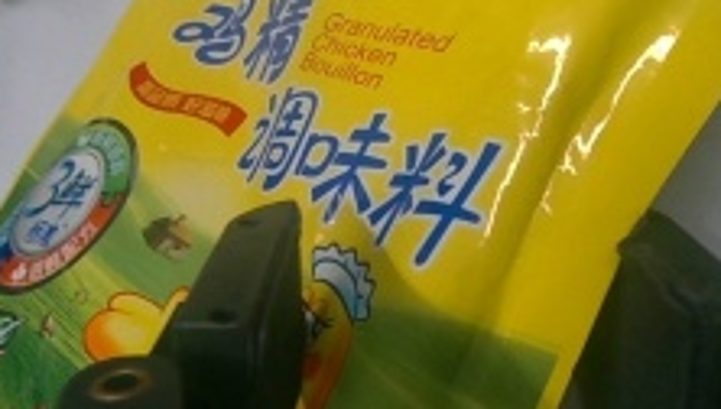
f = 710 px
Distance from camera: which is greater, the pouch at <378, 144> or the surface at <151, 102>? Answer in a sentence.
Of the pouch at <378, 144> and the surface at <151, 102>, the one with the larger depth is the surface at <151, 102>.
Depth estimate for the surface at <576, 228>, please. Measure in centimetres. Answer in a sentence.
The surface at <576, 228> lies at roughly 8.4 cm from the camera.
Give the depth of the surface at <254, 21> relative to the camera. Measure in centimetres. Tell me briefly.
The depth of the surface at <254, 21> is 14.8 cm.
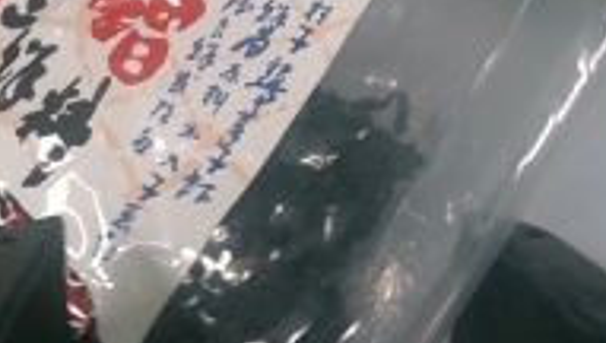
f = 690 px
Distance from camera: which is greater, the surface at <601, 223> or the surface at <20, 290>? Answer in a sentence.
Of the surface at <601, 223> and the surface at <20, 290>, the one with the larger depth is the surface at <601, 223>.
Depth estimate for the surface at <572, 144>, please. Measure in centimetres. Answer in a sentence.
The surface at <572, 144> lies at roughly 11.9 cm from the camera.
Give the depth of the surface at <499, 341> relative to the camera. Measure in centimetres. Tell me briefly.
The depth of the surface at <499, 341> is 8.3 cm.
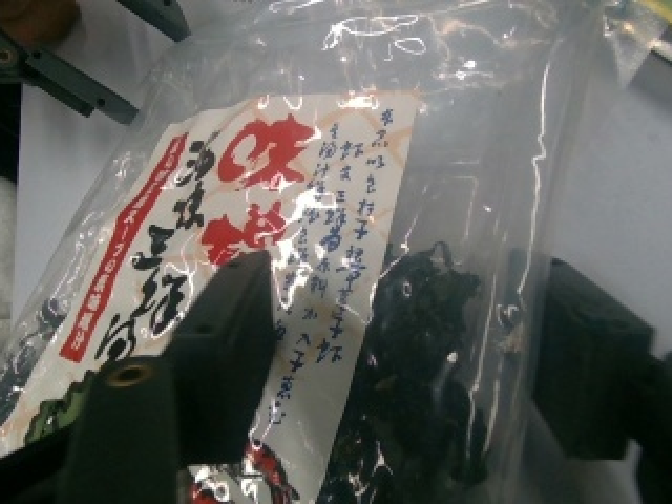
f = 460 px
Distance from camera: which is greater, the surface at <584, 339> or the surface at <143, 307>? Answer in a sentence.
Of the surface at <584, 339> and the surface at <143, 307>, the one with the larger depth is the surface at <143, 307>.
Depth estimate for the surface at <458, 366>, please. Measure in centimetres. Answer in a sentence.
The surface at <458, 366> lies at roughly 8.3 cm from the camera.
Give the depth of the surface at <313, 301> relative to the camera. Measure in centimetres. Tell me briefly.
The depth of the surface at <313, 301> is 10.5 cm.
